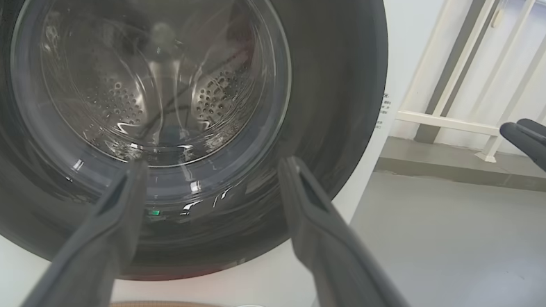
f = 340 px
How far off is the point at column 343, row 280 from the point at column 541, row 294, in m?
1.241 m

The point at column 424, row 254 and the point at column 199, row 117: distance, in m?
0.882 m

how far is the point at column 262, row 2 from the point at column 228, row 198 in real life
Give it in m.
0.237 m

